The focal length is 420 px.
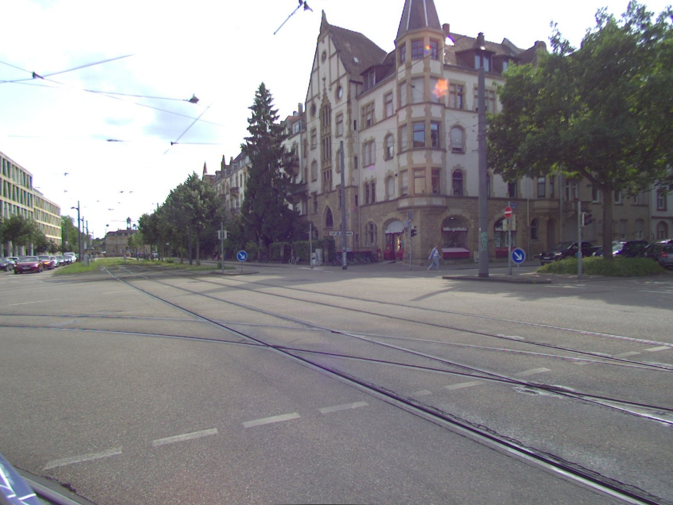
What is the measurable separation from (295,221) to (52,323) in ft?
152

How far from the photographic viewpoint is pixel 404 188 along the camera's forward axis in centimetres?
3444

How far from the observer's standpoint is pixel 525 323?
783cm

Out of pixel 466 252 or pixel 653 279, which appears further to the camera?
pixel 466 252

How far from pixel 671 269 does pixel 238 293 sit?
82.4ft

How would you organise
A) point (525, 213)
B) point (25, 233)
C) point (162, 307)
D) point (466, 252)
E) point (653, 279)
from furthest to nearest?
point (25, 233) > point (525, 213) > point (466, 252) > point (653, 279) > point (162, 307)

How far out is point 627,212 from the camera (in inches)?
1753

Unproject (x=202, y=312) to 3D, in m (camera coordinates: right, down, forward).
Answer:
(-3.26, 1.41, 10.17)

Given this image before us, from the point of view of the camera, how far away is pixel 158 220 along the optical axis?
52926 millimetres

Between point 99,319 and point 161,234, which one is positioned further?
point 161,234

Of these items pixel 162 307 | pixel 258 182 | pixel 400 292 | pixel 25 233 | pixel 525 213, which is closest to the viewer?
pixel 162 307

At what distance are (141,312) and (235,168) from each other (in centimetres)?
7152

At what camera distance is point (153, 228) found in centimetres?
5845

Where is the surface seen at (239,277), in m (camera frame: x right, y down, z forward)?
(-5.55, 1.41, 23.90)

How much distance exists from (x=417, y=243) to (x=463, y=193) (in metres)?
6.08

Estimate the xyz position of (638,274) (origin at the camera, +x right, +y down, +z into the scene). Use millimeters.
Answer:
(14217, 1015, 20166)

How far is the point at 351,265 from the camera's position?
36.7 meters

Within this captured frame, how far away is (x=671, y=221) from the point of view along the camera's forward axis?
157 feet

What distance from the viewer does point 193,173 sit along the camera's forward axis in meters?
39.2

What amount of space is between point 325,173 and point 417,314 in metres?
37.1

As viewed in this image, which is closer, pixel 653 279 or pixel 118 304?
pixel 118 304

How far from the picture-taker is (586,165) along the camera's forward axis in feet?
74.1

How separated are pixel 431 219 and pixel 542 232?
12584 millimetres
